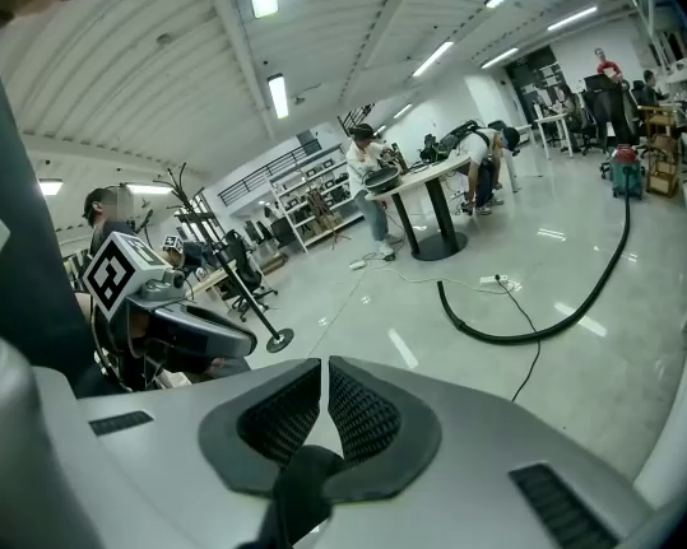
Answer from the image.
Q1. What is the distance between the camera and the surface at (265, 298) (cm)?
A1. The camera is 298.3 centimeters from the surface at (265, 298).

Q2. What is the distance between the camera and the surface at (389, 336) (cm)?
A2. The camera is 126.1 centimeters from the surface at (389, 336).

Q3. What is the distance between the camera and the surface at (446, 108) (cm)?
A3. The camera is 443.7 centimeters from the surface at (446, 108).

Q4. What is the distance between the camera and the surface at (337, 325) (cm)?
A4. The camera is 162.6 centimeters from the surface at (337, 325).

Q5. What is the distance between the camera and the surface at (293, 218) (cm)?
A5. The camera is 444.4 centimeters from the surface at (293, 218).

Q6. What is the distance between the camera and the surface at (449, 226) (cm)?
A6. The camera is 160.0 centimeters from the surface at (449, 226).

